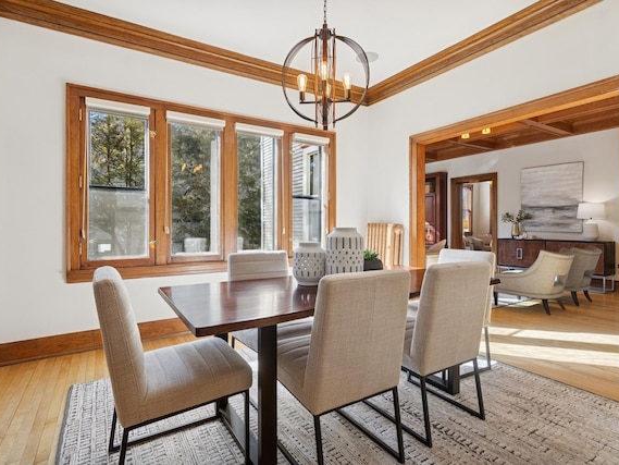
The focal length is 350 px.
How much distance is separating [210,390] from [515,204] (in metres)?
7.20

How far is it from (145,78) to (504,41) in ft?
10.8

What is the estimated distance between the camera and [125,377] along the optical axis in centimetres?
129

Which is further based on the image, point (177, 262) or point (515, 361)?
point (177, 262)

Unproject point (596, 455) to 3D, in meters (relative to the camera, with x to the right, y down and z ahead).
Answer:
(1.37, 1.06, 1.71)

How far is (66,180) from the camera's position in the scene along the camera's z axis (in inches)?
113

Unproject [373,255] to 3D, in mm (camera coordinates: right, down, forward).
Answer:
(420, 151, 2318)

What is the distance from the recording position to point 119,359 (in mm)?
1275

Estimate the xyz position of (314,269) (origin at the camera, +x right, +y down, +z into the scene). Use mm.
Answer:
(29, 218, 2055)

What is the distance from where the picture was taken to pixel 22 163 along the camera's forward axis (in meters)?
2.71

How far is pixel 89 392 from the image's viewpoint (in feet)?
7.38

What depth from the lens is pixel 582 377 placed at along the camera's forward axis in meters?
2.60

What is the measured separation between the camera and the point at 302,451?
1.70 m

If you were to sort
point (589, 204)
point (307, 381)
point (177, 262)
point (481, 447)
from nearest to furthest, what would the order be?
point (307, 381) < point (481, 447) < point (177, 262) < point (589, 204)

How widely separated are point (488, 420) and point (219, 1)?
11.1ft

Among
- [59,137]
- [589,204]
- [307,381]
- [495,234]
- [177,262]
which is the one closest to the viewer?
[307,381]

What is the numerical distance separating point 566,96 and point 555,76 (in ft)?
0.64

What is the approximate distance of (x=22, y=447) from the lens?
169cm

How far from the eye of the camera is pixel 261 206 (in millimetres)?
3999

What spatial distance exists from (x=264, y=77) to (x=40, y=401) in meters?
3.48

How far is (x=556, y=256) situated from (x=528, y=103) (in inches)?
83.8

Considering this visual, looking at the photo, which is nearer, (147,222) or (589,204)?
(147,222)
